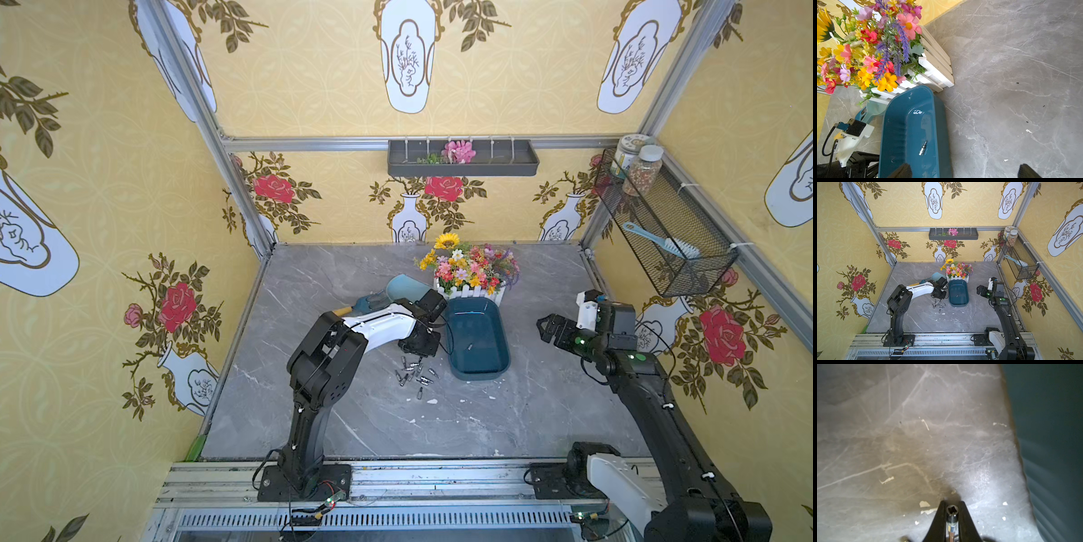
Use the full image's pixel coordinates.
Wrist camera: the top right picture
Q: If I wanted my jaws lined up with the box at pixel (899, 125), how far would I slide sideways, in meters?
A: 0.187 meters left
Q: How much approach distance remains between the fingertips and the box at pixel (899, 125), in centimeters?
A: 21.3 centimeters
